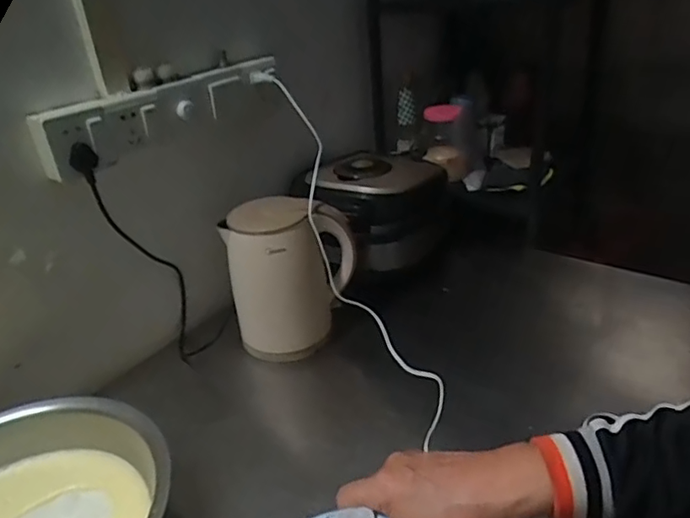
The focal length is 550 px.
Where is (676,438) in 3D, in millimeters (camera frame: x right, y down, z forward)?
(214, 116, 355)

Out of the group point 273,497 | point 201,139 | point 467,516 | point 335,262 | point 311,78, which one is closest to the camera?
point 467,516

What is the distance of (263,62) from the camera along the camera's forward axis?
2.955 feet

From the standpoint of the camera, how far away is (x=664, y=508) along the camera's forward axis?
343 millimetres

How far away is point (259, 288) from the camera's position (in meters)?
0.85

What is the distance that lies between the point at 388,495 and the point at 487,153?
3.665ft

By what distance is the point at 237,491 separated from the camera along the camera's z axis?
71.9 centimetres

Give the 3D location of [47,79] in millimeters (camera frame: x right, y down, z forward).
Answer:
(-383, -231, 709)

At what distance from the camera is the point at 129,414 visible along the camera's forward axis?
0.69 m

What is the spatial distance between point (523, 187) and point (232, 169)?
66.8cm

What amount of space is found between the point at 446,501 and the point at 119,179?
2.345 feet

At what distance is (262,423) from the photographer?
805mm

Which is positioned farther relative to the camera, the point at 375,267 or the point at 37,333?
the point at 375,267

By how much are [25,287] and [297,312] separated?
387 mm

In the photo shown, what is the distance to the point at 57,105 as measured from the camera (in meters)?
0.73

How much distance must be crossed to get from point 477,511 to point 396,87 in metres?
1.03

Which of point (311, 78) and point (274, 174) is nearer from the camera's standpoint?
point (274, 174)

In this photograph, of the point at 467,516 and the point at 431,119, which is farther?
the point at 431,119

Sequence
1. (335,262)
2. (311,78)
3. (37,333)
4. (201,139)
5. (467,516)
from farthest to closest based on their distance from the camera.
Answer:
1. (311,78)
2. (335,262)
3. (201,139)
4. (37,333)
5. (467,516)

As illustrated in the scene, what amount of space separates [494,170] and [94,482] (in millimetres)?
1026

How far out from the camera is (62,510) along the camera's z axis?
0.64m

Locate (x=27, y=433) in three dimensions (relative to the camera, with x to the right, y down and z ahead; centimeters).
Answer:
(-40.3, 22.1, 69.8)

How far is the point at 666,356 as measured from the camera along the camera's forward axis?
852 millimetres
